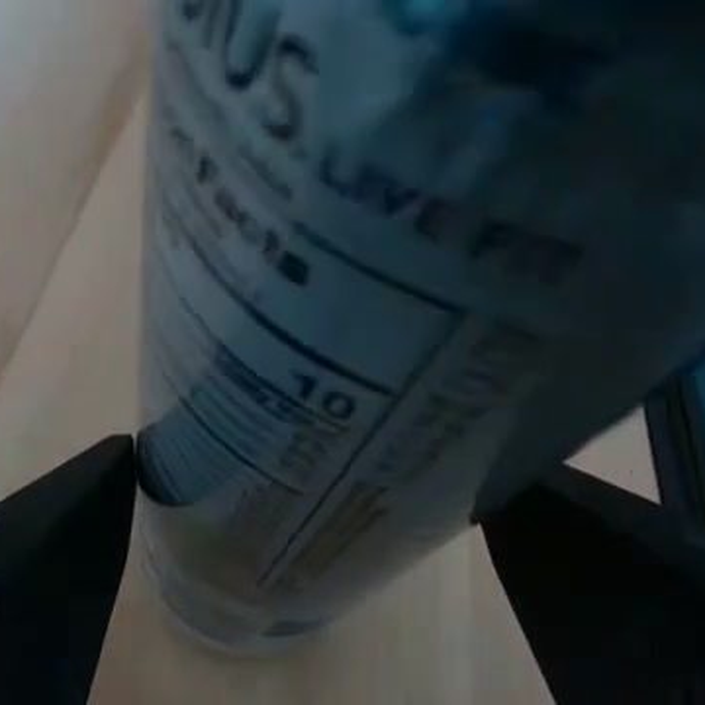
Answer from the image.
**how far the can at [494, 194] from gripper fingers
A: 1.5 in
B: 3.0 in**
B

